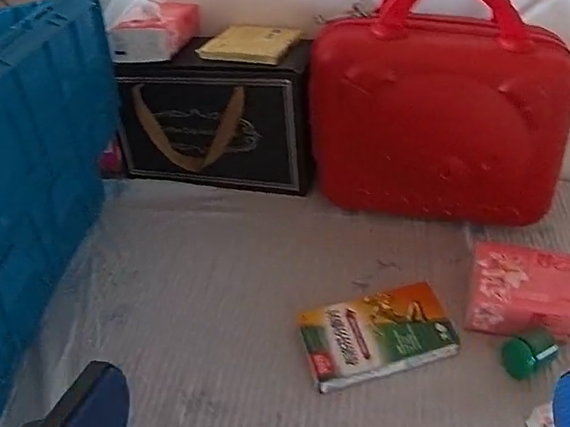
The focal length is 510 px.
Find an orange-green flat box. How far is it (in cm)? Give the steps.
Location: (379, 337)
Edges: (306, 354), (445, 315)
Size in pixels = √((445 - 306)² + (354 - 315)²) = 144 px
True size ≈ 14.3 cm
Depth = focal length · true size / size in pixels = 510 · 14.3 / 144 = 50.6 cm
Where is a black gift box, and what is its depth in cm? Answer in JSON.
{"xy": [216, 128], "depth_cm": 62.7}
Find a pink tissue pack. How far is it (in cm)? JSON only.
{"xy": [523, 291], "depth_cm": 47.9}
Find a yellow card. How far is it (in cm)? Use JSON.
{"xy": [250, 44], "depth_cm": 60.4}
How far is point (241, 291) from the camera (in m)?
0.559
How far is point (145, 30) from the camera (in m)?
0.569
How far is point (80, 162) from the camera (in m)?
0.511
